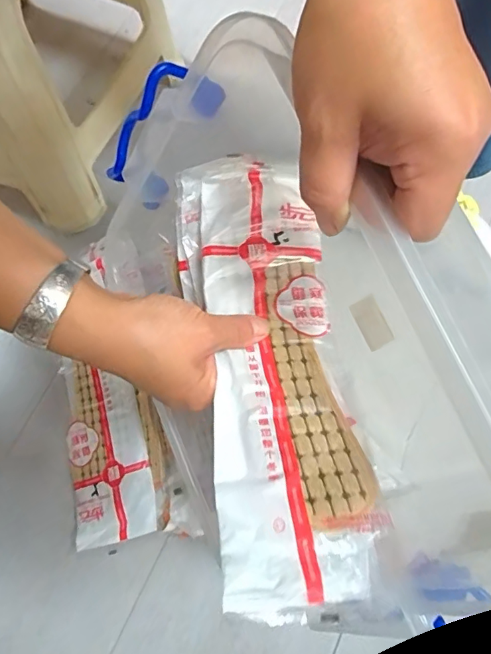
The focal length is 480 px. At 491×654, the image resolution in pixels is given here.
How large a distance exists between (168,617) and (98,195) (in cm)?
49.7

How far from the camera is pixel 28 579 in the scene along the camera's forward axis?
506 mm

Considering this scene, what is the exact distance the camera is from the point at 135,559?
50.5 cm

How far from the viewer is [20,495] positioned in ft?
1.751

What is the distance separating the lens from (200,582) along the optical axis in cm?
49.7

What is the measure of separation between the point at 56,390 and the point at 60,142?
280 mm

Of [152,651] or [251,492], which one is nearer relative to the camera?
[251,492]

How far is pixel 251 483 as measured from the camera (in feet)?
0.882

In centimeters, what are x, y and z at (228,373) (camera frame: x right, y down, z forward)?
(-1.1, 3.0, 31.3)

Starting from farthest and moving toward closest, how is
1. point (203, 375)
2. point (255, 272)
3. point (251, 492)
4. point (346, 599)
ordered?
1. point (255, 272)
2. point (203, 375)
3. point (251, 492)
4. point (346, 599)

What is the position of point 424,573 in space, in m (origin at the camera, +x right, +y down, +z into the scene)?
(0.088, 0.121, 0.235)

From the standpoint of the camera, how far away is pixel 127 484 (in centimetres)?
51.0

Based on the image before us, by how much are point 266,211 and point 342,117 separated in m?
0.187

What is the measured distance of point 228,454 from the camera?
283 mm

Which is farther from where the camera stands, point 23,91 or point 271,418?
point 23,91

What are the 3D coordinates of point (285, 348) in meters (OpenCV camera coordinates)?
(0.028, 0.015, 0.333)

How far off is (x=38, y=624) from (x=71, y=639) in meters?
0.038

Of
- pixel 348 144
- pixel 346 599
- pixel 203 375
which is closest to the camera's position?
pixel 348 144

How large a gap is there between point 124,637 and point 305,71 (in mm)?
538

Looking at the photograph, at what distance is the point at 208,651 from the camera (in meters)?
0.479

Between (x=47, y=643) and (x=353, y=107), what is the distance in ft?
1.844

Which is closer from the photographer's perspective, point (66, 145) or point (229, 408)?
point (229, 408)

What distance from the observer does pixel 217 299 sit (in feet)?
1.107
